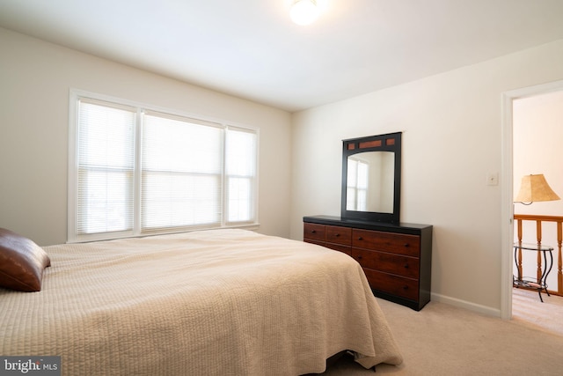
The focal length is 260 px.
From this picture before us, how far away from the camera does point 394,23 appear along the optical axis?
2.10 m

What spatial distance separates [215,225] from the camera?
145 inches

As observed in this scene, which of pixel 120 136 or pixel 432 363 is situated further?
pixel 120 136

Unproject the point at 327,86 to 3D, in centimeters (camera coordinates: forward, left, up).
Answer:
(343, -62, 135)

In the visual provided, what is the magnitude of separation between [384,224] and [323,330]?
1.92 meters

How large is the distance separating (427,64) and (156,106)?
3.14 meters

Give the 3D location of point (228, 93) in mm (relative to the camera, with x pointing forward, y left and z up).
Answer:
(3752, 778, 1376)

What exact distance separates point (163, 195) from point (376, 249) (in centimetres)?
267

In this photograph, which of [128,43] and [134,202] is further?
[134,202]

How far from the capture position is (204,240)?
227cm

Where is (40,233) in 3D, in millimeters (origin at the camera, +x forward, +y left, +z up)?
(2436, 2292, -434)

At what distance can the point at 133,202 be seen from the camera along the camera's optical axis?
2990mm

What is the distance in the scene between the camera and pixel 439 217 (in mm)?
2973

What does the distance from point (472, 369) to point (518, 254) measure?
268cm

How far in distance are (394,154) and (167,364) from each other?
323 centimetres

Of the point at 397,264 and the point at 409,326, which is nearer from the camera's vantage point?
the point at 409,326

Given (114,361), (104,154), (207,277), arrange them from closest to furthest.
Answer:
(114,361)
(207,277)
(104,154)

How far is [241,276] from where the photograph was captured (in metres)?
1.35

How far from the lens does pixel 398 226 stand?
9.27ft

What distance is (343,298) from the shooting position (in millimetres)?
1626

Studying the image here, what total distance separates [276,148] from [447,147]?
251 cm

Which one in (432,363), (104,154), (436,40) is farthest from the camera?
(104,154)

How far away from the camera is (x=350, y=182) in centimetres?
378
